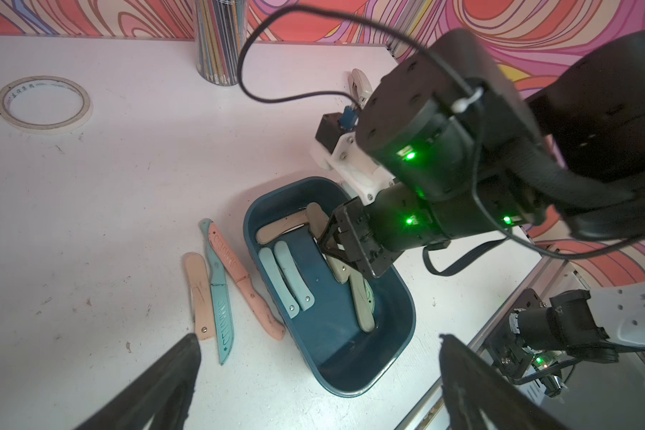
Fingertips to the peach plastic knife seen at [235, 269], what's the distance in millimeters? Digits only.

239

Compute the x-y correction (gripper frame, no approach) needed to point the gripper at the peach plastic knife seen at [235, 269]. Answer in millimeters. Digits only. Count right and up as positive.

(-103, -114)

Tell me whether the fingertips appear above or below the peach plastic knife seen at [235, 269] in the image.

below

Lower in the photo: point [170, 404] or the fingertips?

point [170, 404]

